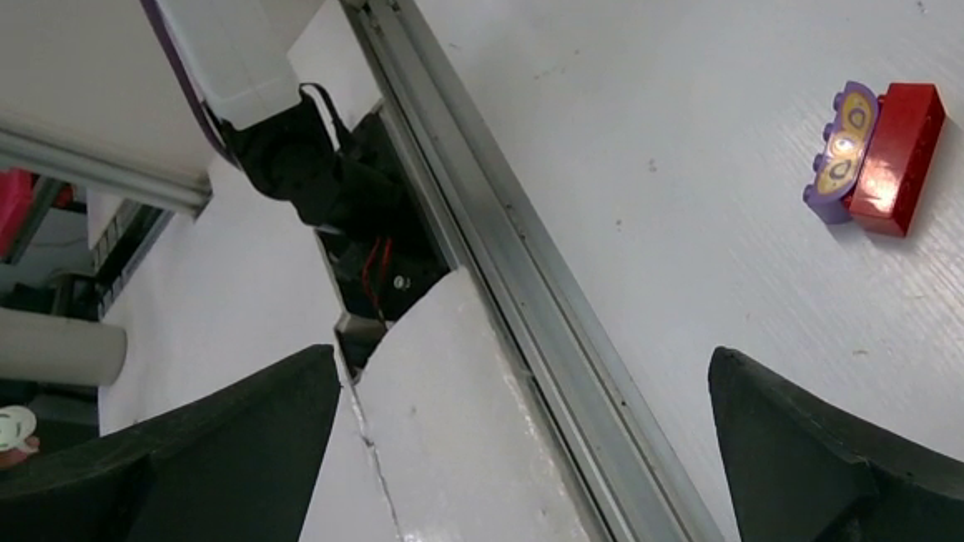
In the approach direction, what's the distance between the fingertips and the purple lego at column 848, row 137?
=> roughly 163 millimetres
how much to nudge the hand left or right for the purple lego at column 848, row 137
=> right: 145 millimetres
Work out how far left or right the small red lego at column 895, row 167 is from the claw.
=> right: 158 millimetres
